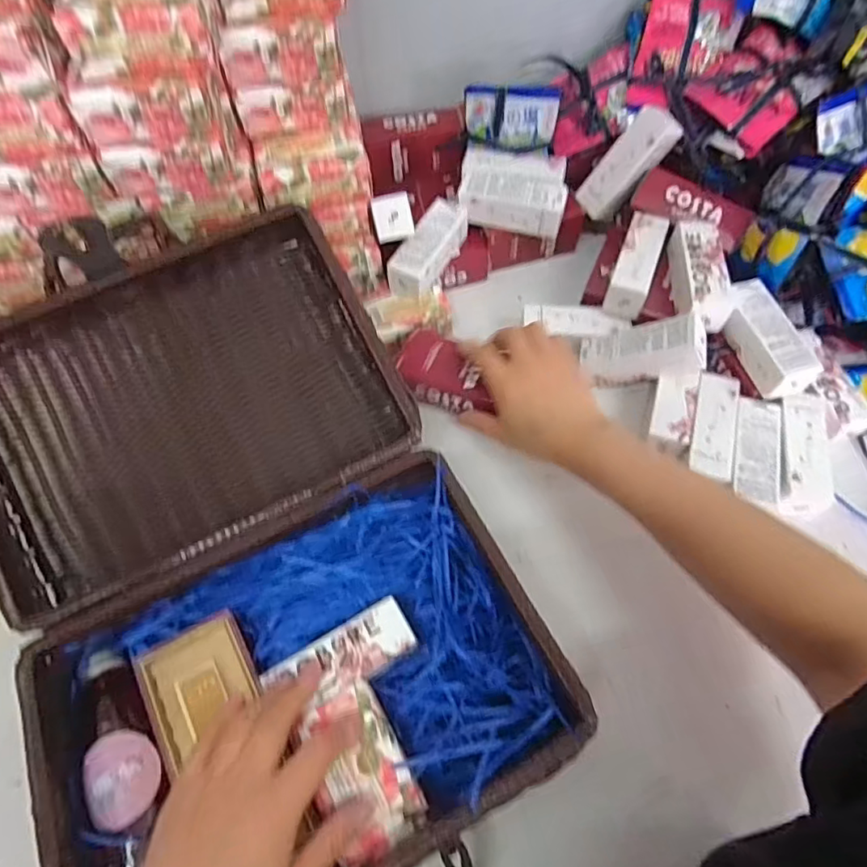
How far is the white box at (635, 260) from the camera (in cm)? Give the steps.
Opposite edges: (651, 214), (618, 318)
Physical span ≈ 10.3 cm
Span in the image = √((651 - 618)² + (318 - 214)²) = 109 px
Focal length ≈ 560 px
Distance = focal length · physical span / span in the image = 560 · 10.3 / 109 = 52.9 cm
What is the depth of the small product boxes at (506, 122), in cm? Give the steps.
Opposite edges: (464, 118), (558, 118)
Physical span ≈ 9.2 cm
Span in the image = 558 - 464 = 94 px
Distance = focal length · physical span / span in the image = 560 · 9.2 / 94 = 54.8 cm
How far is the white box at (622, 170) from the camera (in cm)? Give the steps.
Opposite edges: (670, 113), (585, 213)
Physical span ≈ 12.9 cm
Span in the image = √((670 - 585)² + (213 - 113)²) = 131 px
Distance = focal length · physical span / span in the image = 560 · 12.9 / 131 = 55.1 cm
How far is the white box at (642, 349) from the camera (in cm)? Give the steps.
Opposite edges: (581, 366), (706, 340)
Physical span ≈ 11.4 cm
Span in the image = √((706 - 581)² + (366 - 340)²) = 128 px
Distance = focal length · physical span / span in the image = 560 · 11.4 / 128 = 49.9 cm
